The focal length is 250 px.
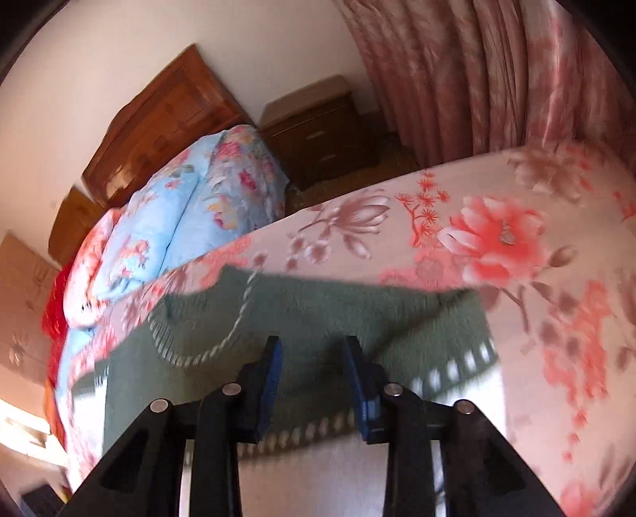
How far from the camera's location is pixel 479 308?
9.4 centimetres

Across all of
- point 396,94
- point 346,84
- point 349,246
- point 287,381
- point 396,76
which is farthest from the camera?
point 346,84

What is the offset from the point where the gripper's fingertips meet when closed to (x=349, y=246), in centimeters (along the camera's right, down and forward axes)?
(2.5, -5.9, 4.9)

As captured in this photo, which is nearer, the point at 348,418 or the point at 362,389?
the point at 362,389

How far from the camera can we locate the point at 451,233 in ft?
0.479

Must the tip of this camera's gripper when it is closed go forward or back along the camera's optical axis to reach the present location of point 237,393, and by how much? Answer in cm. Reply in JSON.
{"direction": "back", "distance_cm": 5.6}

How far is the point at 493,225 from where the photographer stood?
0.133m

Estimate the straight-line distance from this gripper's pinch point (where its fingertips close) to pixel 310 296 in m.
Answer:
0.032

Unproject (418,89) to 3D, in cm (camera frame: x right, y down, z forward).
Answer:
(29.0, -51.6, 47.5)

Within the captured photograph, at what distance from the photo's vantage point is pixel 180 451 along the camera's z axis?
0.055 metres

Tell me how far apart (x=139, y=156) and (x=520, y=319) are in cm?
193.1

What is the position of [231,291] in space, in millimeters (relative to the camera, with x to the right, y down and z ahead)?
(-62, 10, 177)

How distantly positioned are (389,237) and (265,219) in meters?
0.892

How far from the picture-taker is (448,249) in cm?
14.2

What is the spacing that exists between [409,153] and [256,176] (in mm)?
786

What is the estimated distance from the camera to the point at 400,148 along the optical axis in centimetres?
113.0

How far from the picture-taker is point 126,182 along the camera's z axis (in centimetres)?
137.1

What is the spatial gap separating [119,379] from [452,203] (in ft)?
1.278

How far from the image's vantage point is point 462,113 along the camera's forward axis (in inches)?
13.18

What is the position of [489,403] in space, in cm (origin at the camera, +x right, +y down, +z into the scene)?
(8.0, 5.7, 7.8)

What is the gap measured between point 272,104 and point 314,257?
137.6cm

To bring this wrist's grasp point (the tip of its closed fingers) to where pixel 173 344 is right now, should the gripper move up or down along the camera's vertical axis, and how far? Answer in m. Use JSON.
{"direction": "down", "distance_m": 0.028}

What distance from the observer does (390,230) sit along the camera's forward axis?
0.553 ft

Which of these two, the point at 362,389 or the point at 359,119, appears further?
the point at 359,119

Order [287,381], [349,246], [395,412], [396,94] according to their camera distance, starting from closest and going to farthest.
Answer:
[395,412] < [287,381] < [349,246] < [396,94]

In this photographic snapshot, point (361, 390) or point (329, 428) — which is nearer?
point (361, 390)

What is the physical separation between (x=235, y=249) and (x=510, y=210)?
0.813 ft
